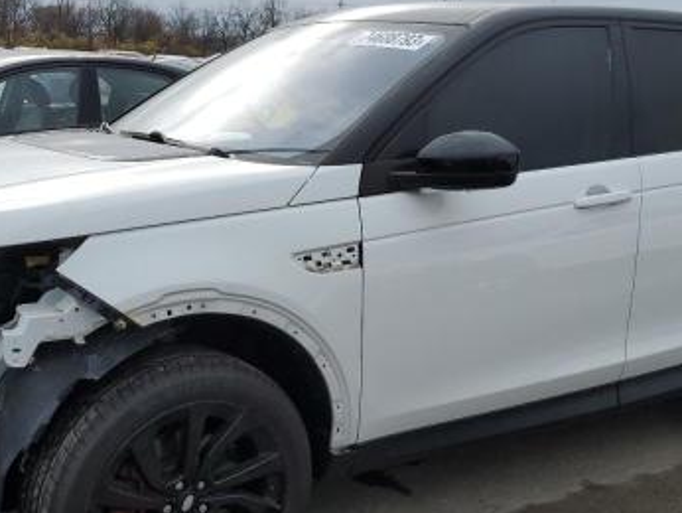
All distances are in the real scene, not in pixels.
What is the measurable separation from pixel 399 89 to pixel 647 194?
1.11m

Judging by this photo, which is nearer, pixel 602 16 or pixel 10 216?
pixel 10 216

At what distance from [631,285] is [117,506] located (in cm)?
210

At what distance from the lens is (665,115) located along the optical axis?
4.12 m

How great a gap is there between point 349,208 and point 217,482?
2.92ft

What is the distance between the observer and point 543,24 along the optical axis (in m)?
3.83

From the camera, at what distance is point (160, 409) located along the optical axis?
9.28 feet

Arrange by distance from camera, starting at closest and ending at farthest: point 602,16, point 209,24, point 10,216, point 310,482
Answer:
1. point 10,216
2. point 310,482
3. point 602,16
4. point 209,24

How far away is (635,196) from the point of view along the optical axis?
3900mm

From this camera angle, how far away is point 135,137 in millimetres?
3862

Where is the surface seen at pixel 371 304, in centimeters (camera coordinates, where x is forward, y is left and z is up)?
(323, -9, -15)

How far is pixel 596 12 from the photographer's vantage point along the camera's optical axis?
4.05 meters

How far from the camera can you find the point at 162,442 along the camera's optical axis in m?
2.92

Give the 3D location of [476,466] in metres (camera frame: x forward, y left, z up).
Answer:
(4.37, -0.56, -0.87)

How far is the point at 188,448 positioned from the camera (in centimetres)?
292

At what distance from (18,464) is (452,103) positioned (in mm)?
1754

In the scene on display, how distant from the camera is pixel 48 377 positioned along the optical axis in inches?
109

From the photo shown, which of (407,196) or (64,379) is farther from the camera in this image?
(407,196)

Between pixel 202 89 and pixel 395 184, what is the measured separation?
1210 millimetres

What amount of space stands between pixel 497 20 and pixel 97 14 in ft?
198

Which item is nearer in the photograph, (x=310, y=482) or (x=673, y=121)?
(x=310, y=482)

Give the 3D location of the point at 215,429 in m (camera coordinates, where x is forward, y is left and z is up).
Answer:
(3.00, 0.36, -0.49)

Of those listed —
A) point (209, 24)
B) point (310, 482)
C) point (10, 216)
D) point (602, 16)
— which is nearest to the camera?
point (10, 216)
